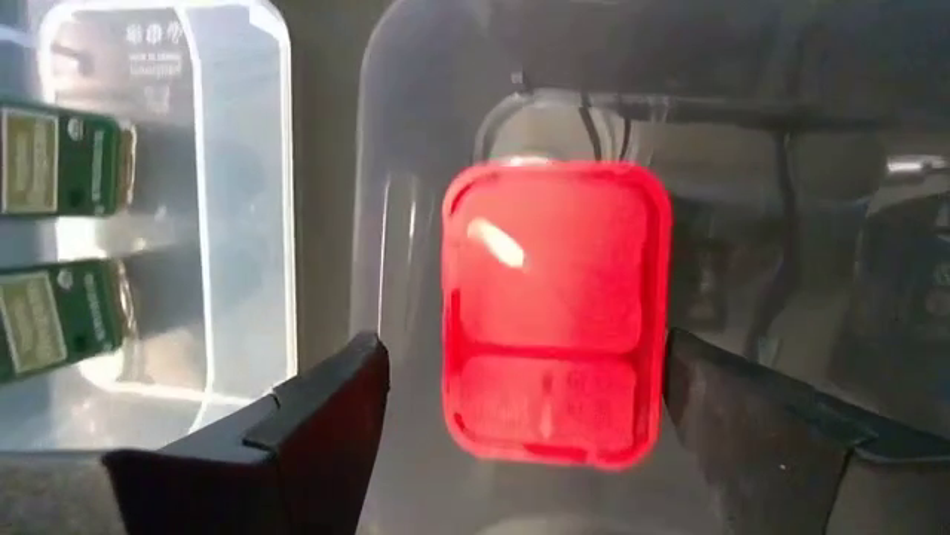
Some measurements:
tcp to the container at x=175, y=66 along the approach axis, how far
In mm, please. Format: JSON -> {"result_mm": 108}
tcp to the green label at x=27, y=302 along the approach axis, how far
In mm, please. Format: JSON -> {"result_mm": 68}
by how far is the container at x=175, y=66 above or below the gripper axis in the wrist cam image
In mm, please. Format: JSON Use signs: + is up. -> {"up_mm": 68}
